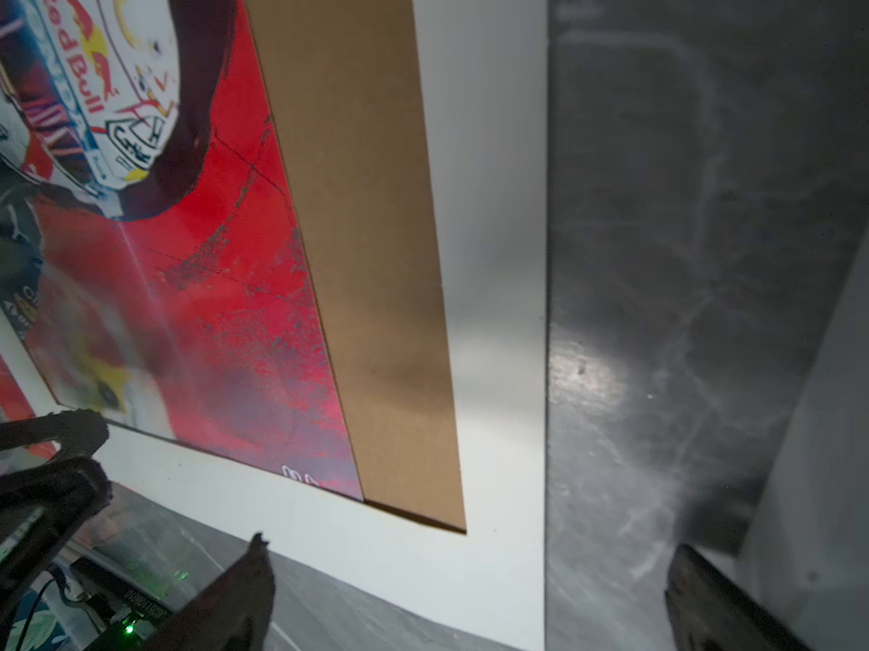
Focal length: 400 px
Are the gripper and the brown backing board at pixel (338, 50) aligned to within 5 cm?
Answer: No
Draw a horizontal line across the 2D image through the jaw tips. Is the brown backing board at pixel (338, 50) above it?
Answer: Yes
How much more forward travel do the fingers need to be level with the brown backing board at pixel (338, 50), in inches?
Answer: Approx. 1.6 in
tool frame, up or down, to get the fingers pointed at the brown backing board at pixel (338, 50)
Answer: Up
